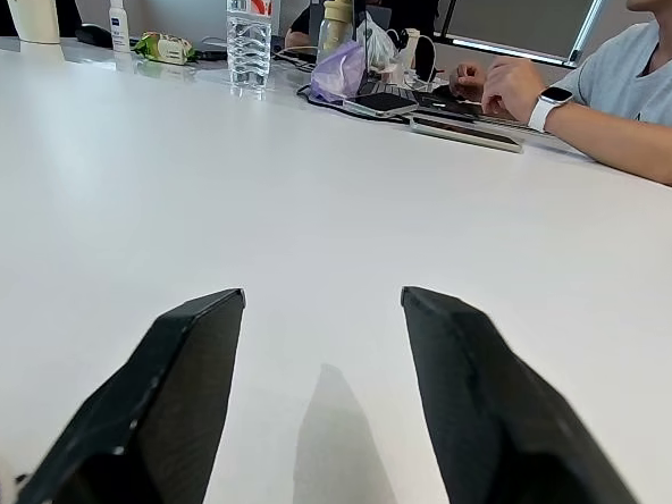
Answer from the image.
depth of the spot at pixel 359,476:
9 cm
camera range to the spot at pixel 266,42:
58 cm
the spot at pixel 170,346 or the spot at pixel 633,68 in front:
The spot at pixel 170,346
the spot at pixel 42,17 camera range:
65 cm
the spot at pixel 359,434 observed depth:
10 cm
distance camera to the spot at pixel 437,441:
8 cm
